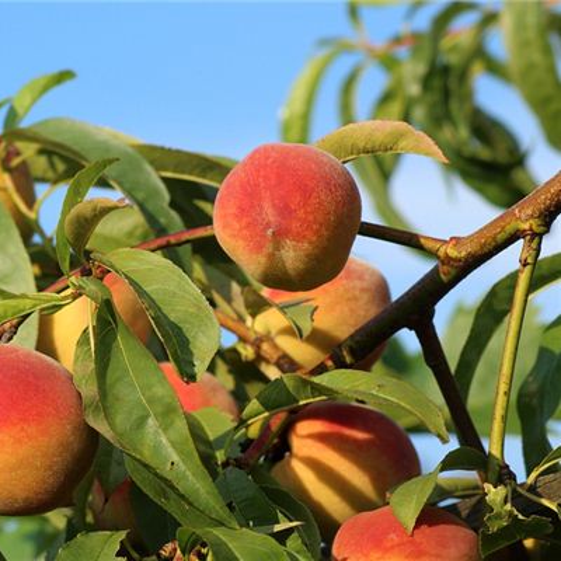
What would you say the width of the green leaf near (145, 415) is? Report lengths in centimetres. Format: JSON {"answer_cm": 3.0}
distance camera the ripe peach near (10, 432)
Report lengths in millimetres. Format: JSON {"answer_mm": 804}
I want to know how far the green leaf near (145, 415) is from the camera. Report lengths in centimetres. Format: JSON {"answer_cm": 75.9}
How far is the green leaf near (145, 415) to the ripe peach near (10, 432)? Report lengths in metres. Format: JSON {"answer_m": 0.071}
